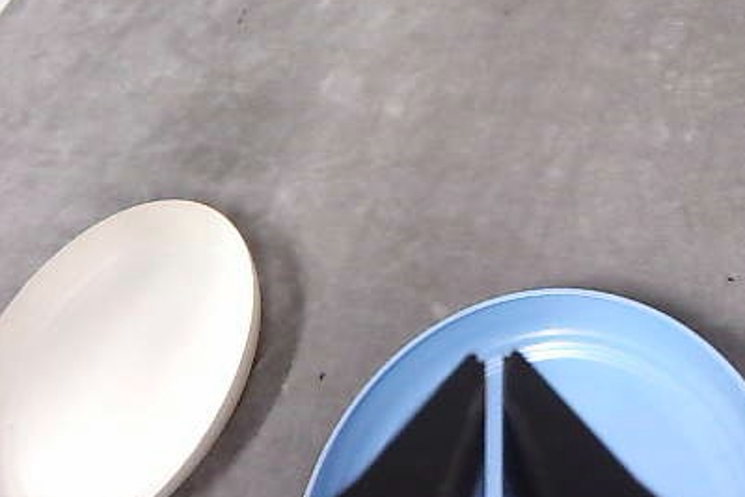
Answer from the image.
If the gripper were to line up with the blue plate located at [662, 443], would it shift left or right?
That's right.
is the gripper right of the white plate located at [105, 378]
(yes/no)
Yes
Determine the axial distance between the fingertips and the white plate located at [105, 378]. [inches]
About 11.8 inches along the axis.
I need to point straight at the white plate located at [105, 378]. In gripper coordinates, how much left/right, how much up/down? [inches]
Shift 8.5 inches left and 8.1 inches down.
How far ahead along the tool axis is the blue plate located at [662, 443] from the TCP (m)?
Approximately 0.162 metres.
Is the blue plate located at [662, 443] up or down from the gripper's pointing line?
Shift down.
